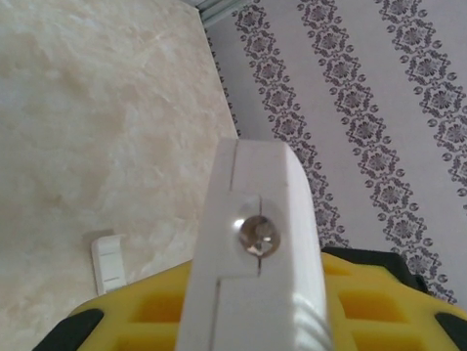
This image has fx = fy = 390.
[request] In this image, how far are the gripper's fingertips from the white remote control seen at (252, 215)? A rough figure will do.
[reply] Around 4 centimeters
